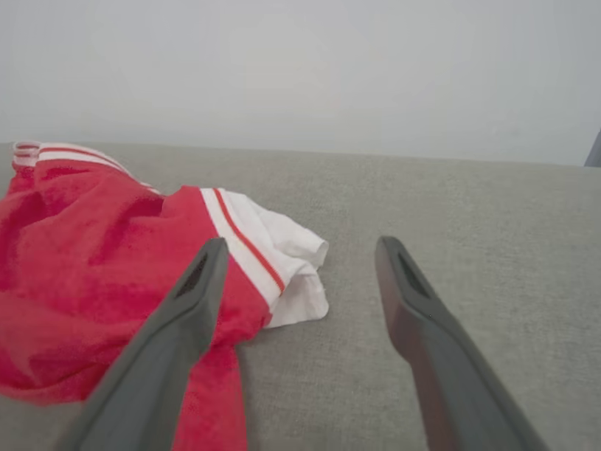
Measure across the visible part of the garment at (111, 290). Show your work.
Actual size ~ 13.4 cm
Edges: (78, 400), (145, 184)
Size in pixels = sqrt((145 - 78)**2 + (400 - 184)**2) = 226 px
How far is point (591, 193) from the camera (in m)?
0.321
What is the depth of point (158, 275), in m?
0.192
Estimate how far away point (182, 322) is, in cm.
7.8
